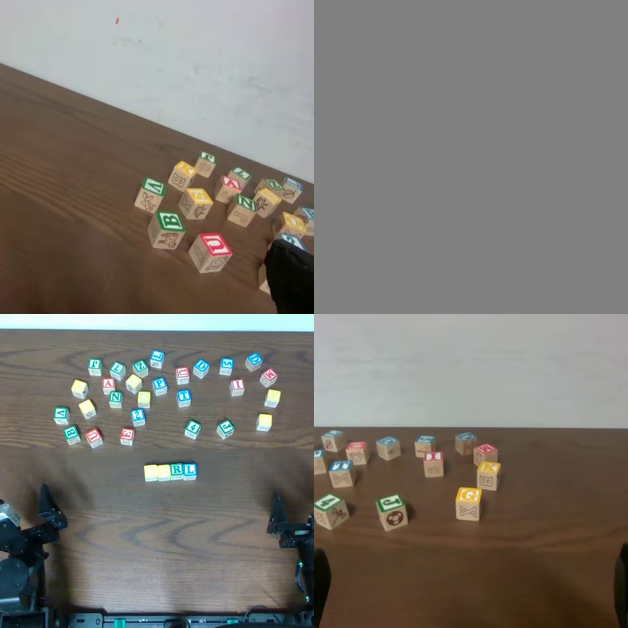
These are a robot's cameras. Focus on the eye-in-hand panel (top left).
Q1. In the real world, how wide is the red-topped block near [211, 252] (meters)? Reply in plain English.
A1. The true width of the red-topped block near [211, 252] is 0.042 meters.

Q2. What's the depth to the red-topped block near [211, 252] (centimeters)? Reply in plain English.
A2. In camera coordinates, the red-topped block near [211, 252] has a depth of 30.3 centimeters.

